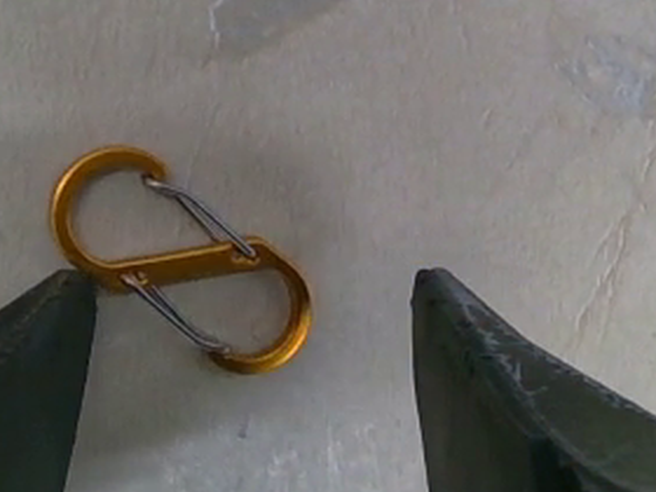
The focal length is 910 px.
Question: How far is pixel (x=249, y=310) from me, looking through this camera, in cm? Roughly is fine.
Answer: About 17 cm

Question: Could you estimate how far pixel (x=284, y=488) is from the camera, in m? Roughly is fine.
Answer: About 0.18 m

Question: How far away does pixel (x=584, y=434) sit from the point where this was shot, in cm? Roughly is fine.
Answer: About 8 cm

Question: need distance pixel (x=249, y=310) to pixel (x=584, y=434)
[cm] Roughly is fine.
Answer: About 9 cm

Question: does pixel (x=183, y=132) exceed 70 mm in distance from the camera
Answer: Yes

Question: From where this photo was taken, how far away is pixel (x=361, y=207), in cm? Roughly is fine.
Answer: About 17 cm

